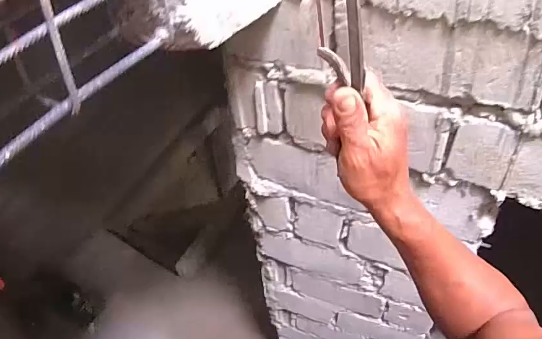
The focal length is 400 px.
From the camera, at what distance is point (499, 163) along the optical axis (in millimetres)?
789

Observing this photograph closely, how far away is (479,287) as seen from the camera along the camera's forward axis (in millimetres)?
358

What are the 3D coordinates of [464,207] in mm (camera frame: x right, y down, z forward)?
(496, 104, 940)

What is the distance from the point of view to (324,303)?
5.298ft

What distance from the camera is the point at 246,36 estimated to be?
898 millimetres

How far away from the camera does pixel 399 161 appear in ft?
1.094

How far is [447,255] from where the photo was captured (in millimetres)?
359

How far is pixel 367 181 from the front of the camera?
1.077ft

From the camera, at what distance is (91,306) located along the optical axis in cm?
279.4

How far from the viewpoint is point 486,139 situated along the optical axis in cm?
77.6
